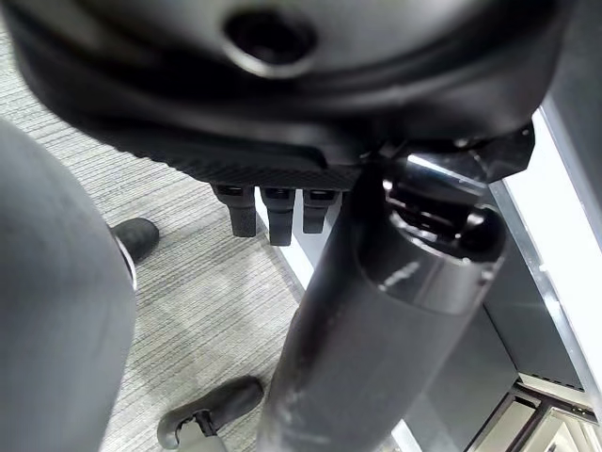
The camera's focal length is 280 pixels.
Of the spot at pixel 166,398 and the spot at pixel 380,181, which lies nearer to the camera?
The spot at pixel 380,181.
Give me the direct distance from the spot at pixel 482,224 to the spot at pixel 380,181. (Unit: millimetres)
24 millimeters.
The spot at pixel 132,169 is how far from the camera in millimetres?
541 millimeters.
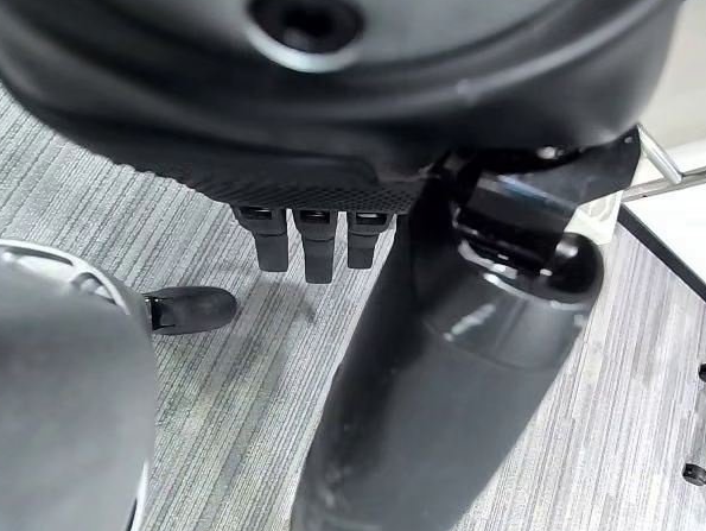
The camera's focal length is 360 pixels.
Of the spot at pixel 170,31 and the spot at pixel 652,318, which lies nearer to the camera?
The spot at pixel 170,31.
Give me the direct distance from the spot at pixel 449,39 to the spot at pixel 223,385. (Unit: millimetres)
607 millimeters.
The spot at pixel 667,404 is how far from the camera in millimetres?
1074 millimeters.
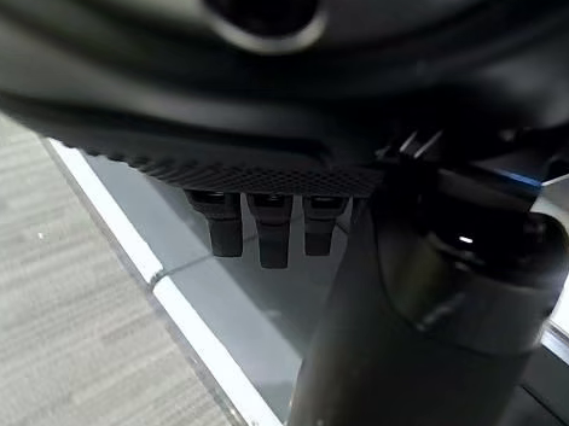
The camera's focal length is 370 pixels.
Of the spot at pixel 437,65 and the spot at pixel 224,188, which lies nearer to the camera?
The spot at pixel 437,65.
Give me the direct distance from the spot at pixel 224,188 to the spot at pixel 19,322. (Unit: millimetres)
763 millimeters.
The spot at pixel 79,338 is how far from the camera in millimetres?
660 millimeters.
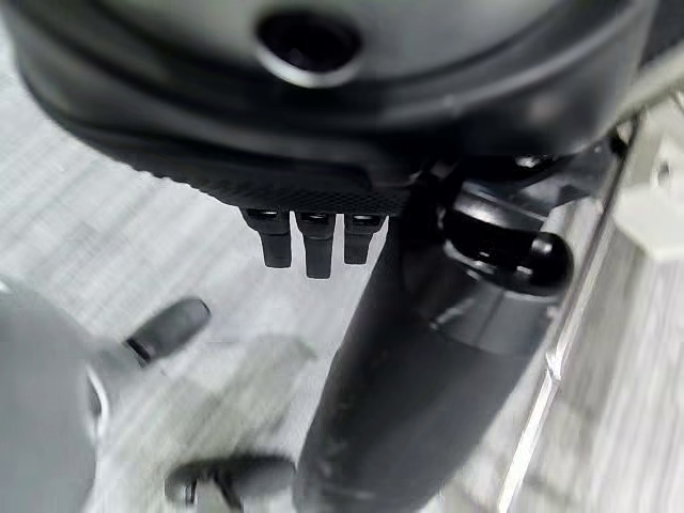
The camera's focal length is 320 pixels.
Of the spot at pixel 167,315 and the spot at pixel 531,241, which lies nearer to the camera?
The spot at pixel 531,241.
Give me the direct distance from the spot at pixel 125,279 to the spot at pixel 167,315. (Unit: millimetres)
93 millimeters.
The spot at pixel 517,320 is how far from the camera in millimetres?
60 millimeters.
